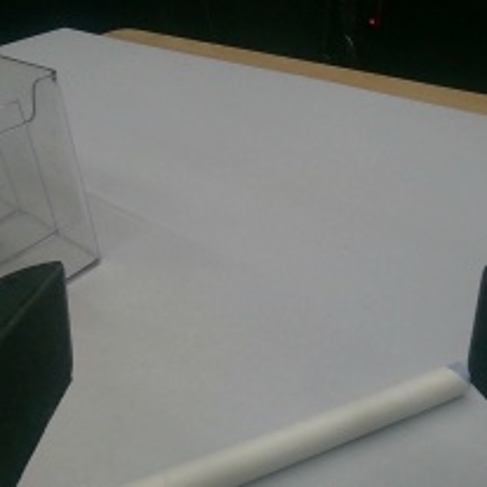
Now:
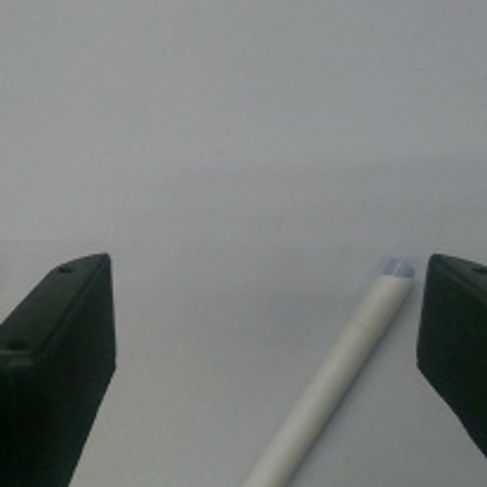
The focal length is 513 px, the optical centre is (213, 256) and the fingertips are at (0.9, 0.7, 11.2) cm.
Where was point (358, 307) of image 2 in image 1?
[410, 379]
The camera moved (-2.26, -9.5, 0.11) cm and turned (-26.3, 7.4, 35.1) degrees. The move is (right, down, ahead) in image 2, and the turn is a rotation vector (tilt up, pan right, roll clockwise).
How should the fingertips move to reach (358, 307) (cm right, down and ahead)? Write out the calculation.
Match in image 1: (410, 379)
Lens distortion: small
With the camera's turn undone = (410, 379) rotated by (26.3, -7.4, -35.1) degrees = (310, 36)
Parallax in y = 36 - 307 = -271 px
Pixels from centre = 36 - 256 = -220 px
Depth = (focal length × move down - pixels from centre × move ahead) / parallax = (513 × (-9.5) - (-220) × 0.11) / (-271) = (-4873.5 - (-24.2)) / (-271) = -4849.3 / (-271) = 17.9 cm
Right of the camera = (x - centre x) × depth / focal length = (358 - 213) × 17.9 / 513 = 5.1 cm
Down from the camera = (y - centre y) × depth / focal length = (307 - 256) × 17.9 / 513 = 1.8 cm
From the fingertips = (right, down, depth) - fingertips = (5.1, 1.8, 17.9) - (0.9, 0.7, 11.2) = (4.2, 1.1, 6.7) cm
Would closing now pinch that exact spot? no
